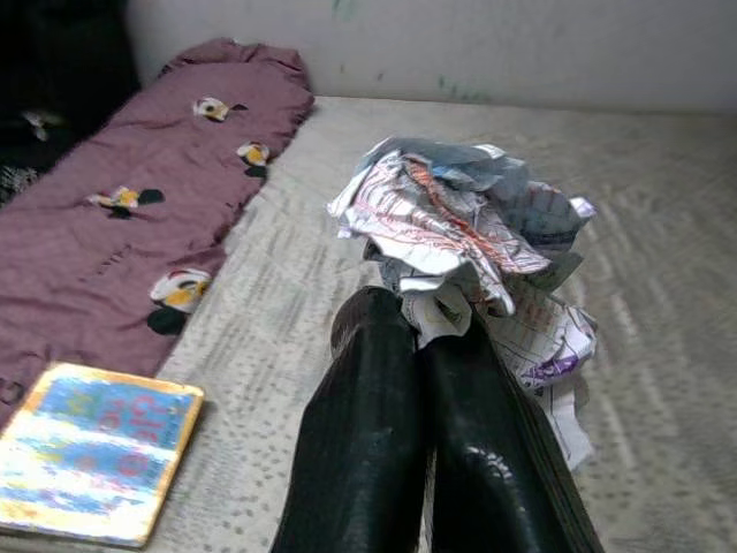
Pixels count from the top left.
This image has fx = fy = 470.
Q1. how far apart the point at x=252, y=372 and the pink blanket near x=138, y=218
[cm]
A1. It's about 43.4 centimeters.

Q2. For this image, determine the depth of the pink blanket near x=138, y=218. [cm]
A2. Depth: 85.0 centimeters.

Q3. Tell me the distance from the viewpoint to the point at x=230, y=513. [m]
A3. The point at x=230, y=513 sits about 0.459 meters away.

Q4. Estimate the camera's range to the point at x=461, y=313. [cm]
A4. 7.2 centimeters.

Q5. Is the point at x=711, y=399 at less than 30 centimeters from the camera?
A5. No.

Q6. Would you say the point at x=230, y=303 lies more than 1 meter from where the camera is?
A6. No.

